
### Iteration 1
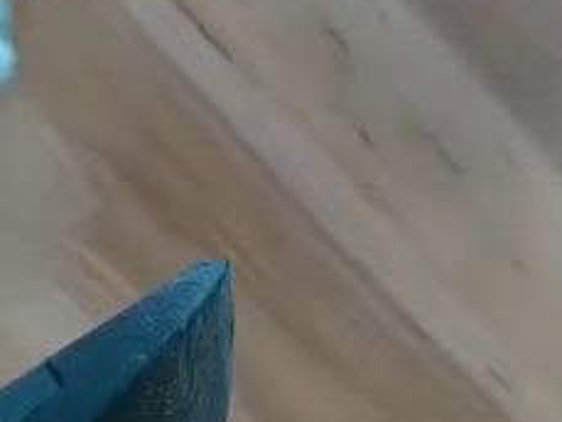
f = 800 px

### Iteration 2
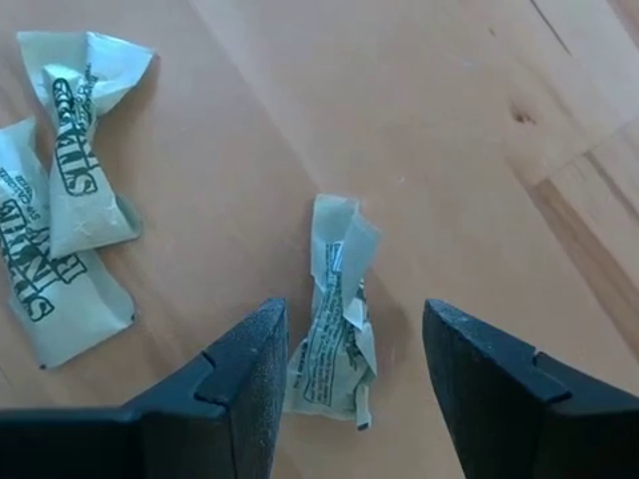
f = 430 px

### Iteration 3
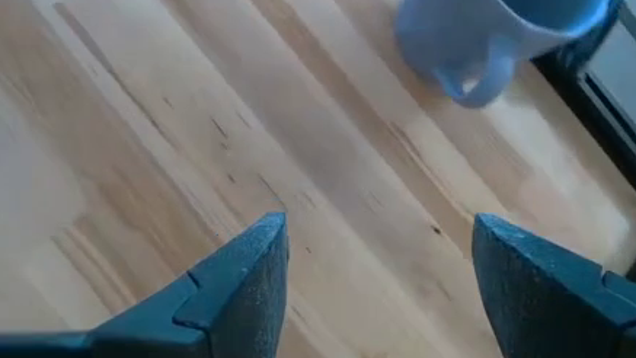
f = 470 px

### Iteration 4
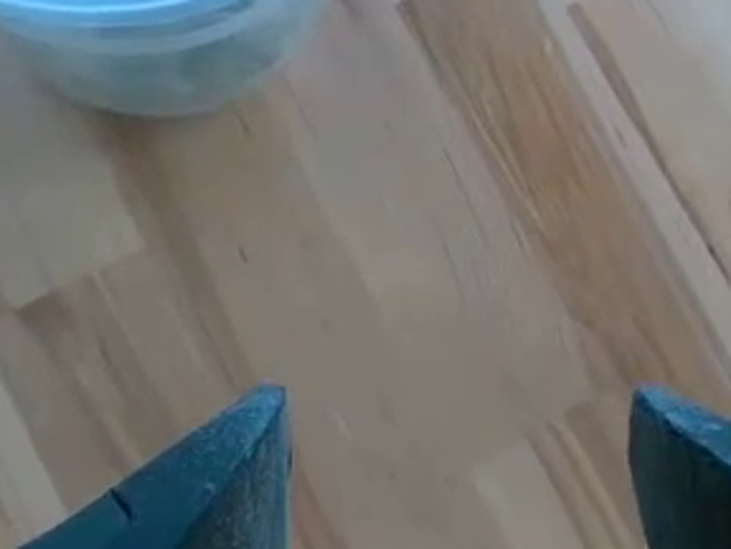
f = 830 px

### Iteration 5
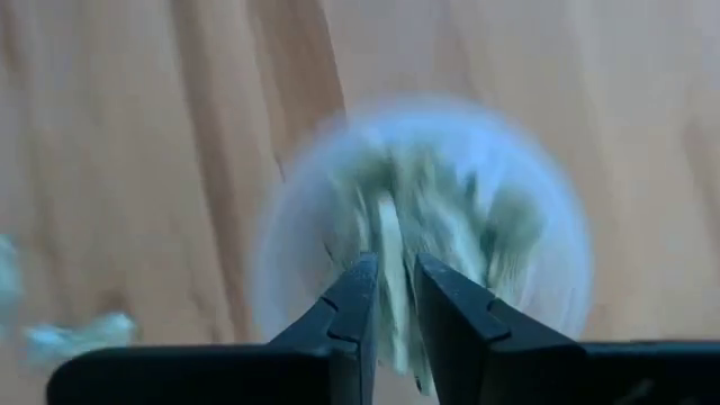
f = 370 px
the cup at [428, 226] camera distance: 12 cm
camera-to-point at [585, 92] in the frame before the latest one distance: 23 cm
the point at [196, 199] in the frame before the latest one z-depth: 21 cm
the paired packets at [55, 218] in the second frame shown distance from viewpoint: 10 cm
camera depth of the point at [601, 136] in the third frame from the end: 33 cm
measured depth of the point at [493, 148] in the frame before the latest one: 22 cm
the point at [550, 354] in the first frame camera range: 23 cm
